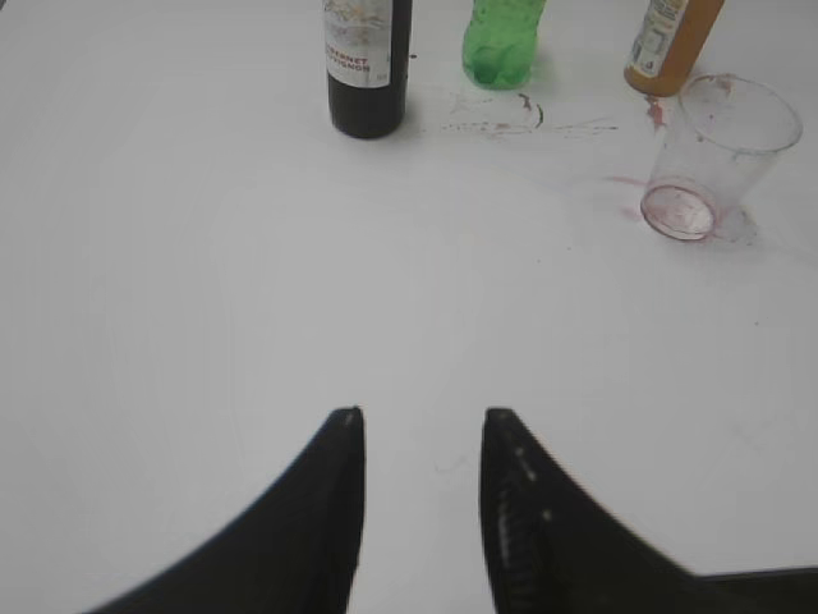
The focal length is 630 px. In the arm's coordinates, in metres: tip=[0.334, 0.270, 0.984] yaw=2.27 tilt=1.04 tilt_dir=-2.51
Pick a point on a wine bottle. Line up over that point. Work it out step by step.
Wine bottle: pixel (370, 64)
Where the gripper would land: below the picture
Error right in the picture: about -0.019 m
Error up in the picture: about 0.350 m
Picture right, in the arm's axes = (cos(yaw), sin(yaw)) = (cos(2.27), sin(2.27)) = (-0.644, 0.765)
Picture up, in the arm's axes = (-sin(yaw), cos(yaw)) = (-0.765, -0.644)
Move = error right * picture right + error up * picture up = -0.019 * (-0.644, 0.765) + 0.350 * (-0.765, -0.644) = (-0.256, -0.240) m
New position = tip + move = (0.334, 0.270) + (-0.256, -0.240) = (0.078, 0.030) m
Length of the move = sqrt((-0.256)^2 + (-0.240)^2) = 0.351 m
Lined up before the move (within 0.02 m)? 0.351 >= 0.02, so no
